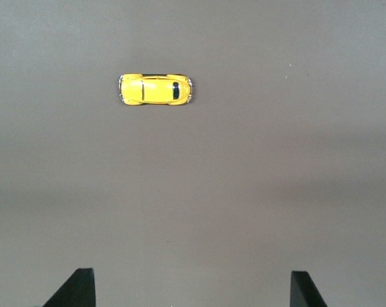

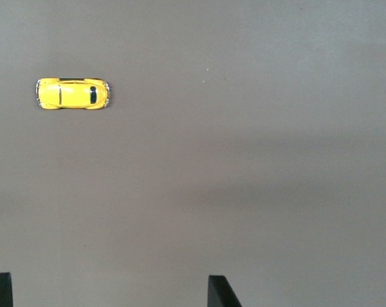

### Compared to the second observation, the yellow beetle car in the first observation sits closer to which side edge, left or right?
right

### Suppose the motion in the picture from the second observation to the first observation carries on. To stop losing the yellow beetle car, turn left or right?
right

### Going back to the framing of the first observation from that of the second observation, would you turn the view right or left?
left

